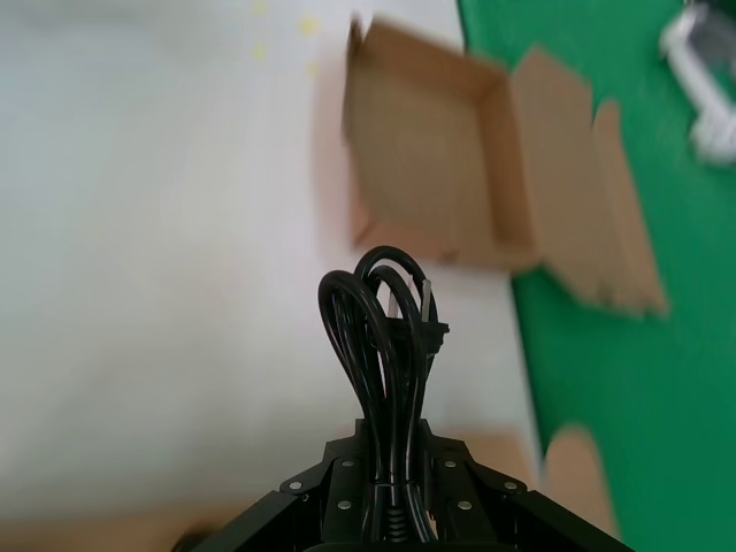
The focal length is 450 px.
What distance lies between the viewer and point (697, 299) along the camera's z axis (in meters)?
0.57

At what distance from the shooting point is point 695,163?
67.9cm

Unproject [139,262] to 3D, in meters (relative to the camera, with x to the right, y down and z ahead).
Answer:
(-0.170, -0.011, 0.331)

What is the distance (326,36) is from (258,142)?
17.2 centimetres

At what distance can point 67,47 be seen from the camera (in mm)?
362

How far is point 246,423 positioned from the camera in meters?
0.32

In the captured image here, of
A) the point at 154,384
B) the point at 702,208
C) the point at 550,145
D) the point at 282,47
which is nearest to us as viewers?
the point at 154,384

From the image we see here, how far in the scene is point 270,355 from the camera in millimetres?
348

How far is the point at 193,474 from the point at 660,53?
3.043 ft

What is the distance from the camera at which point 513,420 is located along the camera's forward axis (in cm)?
41.6

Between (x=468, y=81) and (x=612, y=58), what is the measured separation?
336 mm

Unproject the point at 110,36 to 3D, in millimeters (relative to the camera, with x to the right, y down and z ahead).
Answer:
(-223, -208, 382)

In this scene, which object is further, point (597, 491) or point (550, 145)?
point (550, 145)

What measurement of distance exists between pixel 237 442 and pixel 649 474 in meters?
0.40

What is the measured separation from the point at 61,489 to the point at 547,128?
0.56m

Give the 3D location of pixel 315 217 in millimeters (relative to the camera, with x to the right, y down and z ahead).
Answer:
(-49, -54, 407)

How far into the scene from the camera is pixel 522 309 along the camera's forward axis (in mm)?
459

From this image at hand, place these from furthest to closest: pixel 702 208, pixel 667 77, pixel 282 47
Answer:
pixel 667 77 > pixel 702 208 > pixel 282 47

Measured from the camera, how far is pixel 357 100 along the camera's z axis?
47.3 cm

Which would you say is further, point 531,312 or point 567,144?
point 567,144

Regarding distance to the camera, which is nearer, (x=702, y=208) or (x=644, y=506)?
(x=644, y=506)

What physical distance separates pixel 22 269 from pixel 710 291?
2.411 ft

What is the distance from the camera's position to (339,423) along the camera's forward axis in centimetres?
35.1
